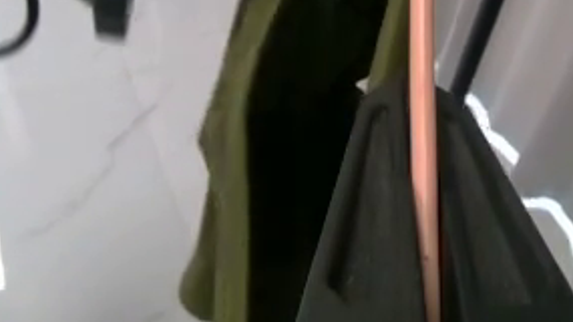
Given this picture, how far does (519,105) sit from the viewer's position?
1615 millimetres

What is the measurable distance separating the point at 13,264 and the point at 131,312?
26.7cm

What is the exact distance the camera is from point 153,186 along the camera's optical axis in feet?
5.06

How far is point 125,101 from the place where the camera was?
169.9 cm

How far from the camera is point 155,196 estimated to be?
1522 millimetres

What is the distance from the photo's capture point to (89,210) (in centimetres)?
148.5

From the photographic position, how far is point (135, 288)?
138.0cm

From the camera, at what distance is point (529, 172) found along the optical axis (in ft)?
5.16

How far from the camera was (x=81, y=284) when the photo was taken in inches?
54.10

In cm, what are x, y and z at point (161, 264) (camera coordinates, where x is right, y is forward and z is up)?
(-25.5, 141.8, -21.4)

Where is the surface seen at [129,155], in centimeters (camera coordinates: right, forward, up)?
(-36.4, 159.2, 1.6)

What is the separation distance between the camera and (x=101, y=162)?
5.159ft

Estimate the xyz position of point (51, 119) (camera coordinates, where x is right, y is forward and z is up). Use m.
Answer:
(-0.563, 1.641, 0.104)
